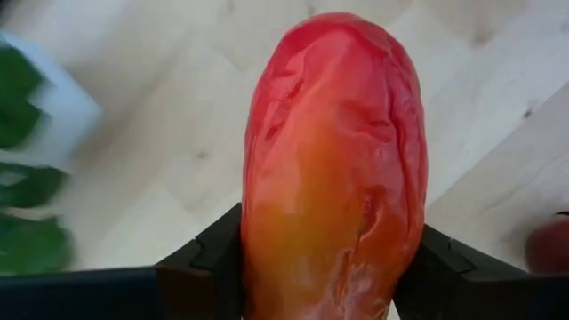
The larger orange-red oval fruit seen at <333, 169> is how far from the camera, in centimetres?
6.3 cm
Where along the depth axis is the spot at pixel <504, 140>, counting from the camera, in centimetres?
16.8 cm
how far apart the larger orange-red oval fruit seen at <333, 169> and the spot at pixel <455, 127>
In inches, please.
5.7 in
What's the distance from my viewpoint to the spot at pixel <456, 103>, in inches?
6.7 in
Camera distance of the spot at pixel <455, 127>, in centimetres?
17.1 cm
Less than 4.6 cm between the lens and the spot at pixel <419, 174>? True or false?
false
